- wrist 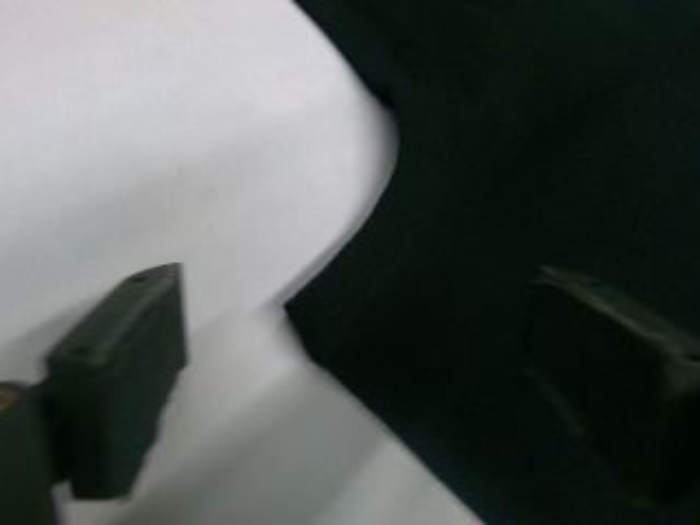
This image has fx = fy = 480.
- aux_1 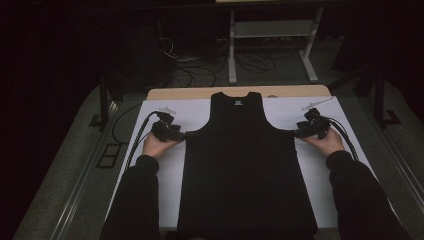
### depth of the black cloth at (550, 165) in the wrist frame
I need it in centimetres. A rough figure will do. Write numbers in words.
Seventeen centimetres.

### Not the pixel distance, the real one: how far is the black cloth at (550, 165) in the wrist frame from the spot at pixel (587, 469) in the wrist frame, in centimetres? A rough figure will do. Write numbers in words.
Ten centimetres.

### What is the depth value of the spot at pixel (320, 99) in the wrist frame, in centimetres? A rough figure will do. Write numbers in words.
Sixteen centimetres.

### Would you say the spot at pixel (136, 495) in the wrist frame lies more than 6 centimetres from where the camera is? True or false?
True.

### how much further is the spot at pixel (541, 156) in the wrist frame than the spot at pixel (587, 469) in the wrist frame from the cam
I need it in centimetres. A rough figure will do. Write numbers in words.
Five centimetres.

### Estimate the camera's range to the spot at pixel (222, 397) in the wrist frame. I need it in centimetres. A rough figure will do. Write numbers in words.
Eleven centimetres.

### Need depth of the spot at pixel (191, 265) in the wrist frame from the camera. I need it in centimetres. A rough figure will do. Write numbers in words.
Twelve centimetres.

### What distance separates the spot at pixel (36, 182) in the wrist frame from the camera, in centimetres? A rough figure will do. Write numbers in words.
Twelve centimetres.

